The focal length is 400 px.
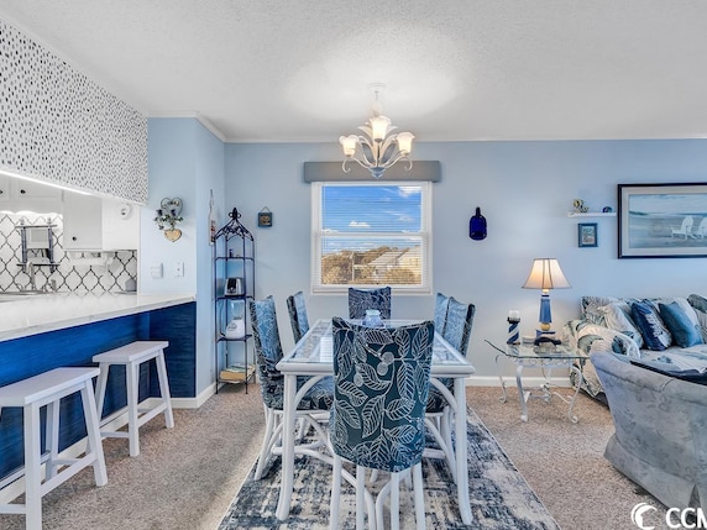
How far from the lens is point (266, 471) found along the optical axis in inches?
92.8

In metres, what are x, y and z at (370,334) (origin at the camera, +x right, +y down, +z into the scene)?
(0.07, 0.27, 1.56)

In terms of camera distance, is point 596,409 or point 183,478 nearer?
point 183,478

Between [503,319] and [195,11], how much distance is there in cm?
363

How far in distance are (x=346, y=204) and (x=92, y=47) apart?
8.03 feet

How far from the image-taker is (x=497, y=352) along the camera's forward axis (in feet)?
13.3

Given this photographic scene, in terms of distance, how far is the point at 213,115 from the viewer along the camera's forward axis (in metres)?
3.47

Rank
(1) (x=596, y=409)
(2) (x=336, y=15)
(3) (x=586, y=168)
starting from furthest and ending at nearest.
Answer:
(3) (x=586, y=168) → (1) (x=596, y=409) → (2) (x=336, y=15)

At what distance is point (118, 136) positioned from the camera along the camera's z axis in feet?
10.1

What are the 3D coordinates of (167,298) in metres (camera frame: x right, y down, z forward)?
(-1.45, 0.26, 3.07)

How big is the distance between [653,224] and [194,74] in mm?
4437

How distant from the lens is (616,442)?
237cm

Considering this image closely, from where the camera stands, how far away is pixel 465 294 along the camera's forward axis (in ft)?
13.5

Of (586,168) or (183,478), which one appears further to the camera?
(586,168)

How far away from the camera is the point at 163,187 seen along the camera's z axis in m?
3.45

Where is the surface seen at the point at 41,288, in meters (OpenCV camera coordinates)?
(-3.07, 0.23, 3.86)

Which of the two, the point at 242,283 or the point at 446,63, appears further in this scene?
the point at 242,283

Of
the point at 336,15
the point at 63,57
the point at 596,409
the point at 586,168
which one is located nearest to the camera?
the point at 336,15

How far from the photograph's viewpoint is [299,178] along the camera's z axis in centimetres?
414

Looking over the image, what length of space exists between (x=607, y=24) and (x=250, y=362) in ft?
12.8

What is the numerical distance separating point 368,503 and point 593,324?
2896 mm

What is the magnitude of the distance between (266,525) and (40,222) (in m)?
3.78

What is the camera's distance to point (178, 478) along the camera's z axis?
230 centimetres
